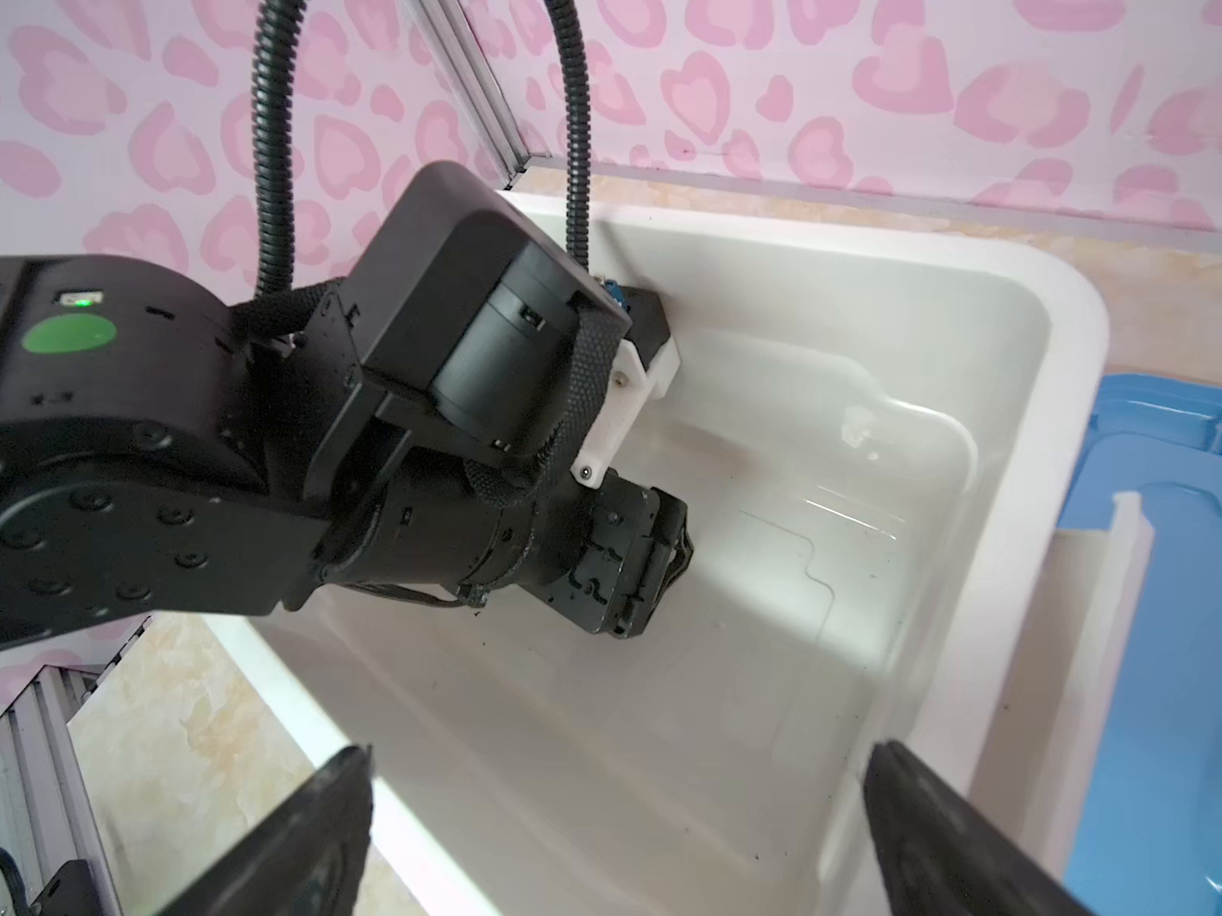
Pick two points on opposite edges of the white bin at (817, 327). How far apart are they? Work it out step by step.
Actual size ≈ 24.4 cm
Opposite edges: (427, 907), (1035, 249)
Apparent size = sqrt((1035 - 427)^2 + (907 - 249)^2) = 896 px
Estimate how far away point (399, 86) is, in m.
0.576
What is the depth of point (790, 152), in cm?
46.6
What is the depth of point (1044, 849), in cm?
10.1
